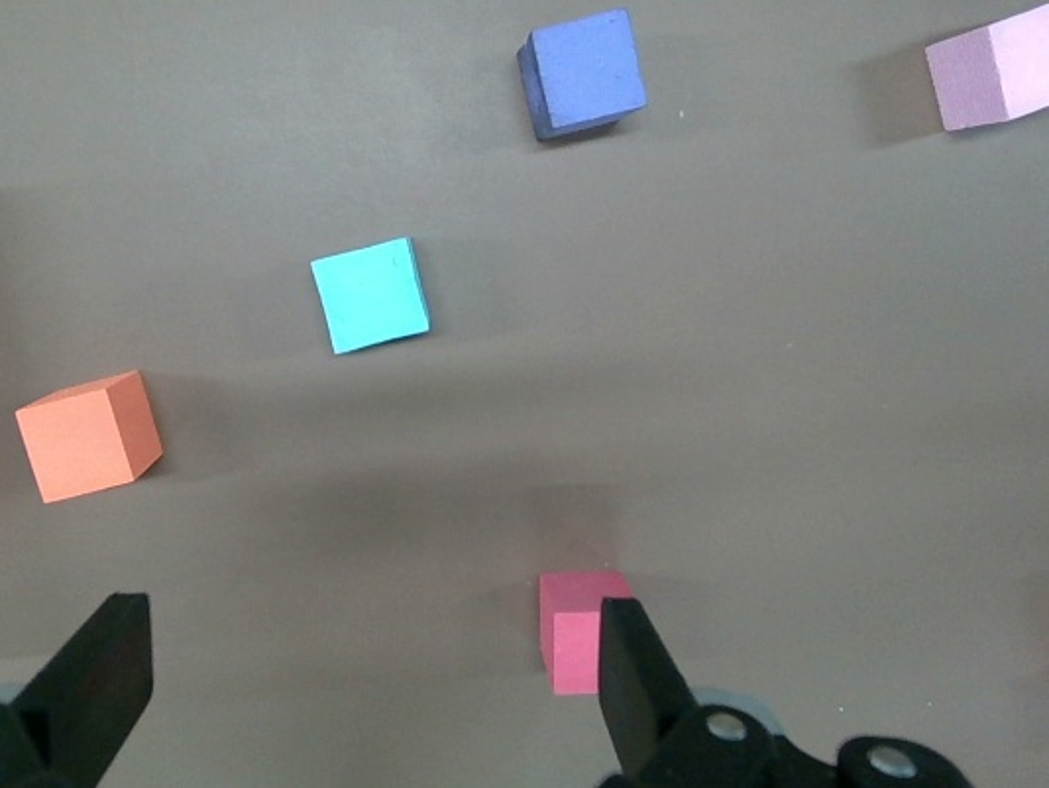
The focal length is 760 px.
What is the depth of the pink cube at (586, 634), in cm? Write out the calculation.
Physical size ≈ 7.9 cm
Opposite edges: (586, 572), (586, 692)
Apparent size = 692 − 572 = 120 px
Depth = focal length × physical size / apparent size = 760 × 7.9 / 120 = 50.0 cm
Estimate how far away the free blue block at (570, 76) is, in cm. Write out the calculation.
Physical size ≈ 6.8 cm
Opposite edges: (526, 88), (636, 60)
Apparent size = √((636 − 526)² + (88 − 60)²) = 114 px
Depth = focal length × physical size / apparent size = 760 × 6.8 / 114 = 45.3 cm
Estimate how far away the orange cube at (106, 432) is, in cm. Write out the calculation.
Physical size ≈ 7.9 cm
Opposite edges: (29, 455), (152, 420)
Apparent size = √((152 − 29)² + (455 − 420)²) = 128 px
Depth = focal length × physical size / apparent size = 760 × 7.9 / 128 = 46.9 cm
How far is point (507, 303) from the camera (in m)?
0.531
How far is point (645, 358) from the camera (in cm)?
53.7
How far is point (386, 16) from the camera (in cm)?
50.4
